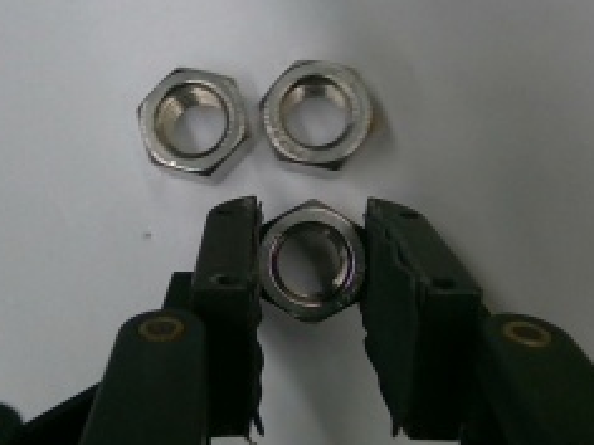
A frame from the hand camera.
Of the spot at [461, 280] and the steel hex nut @ [310, 260], which one is farther from the camera?
[A] the steel hex nut @ [310, 260] [B] the spot at [461, 280]
Answer: [A] the steel hex nut @ [310, 260]
Checking: how far is the spot at [71, 13] from my camera right now?
[A] 20.6 centimetres [B] 12.2 centimetres
Answer: [B] 12.2 centimetres
From where this photo was taken, how far away is the spot at [268, 49]?
[A] 12.2 centimetres [B] 6.3 centimetres [C] 23.6 centimetres [D] 45.5 centimetres
Answer: [A] 12.2 centimetres
